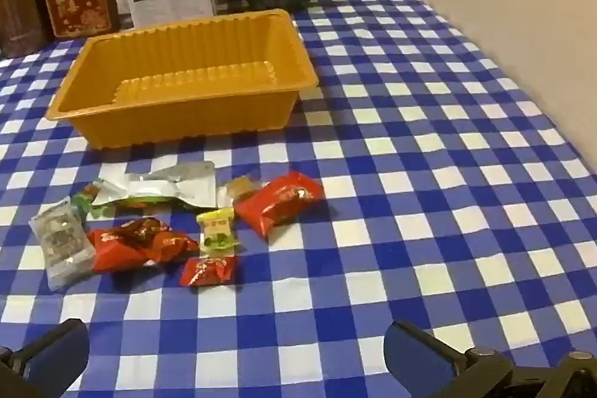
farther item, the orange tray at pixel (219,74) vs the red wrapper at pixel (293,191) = orange tray
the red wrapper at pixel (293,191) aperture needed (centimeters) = 3
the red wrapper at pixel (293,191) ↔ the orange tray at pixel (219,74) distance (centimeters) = 28
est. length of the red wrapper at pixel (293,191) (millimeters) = 65
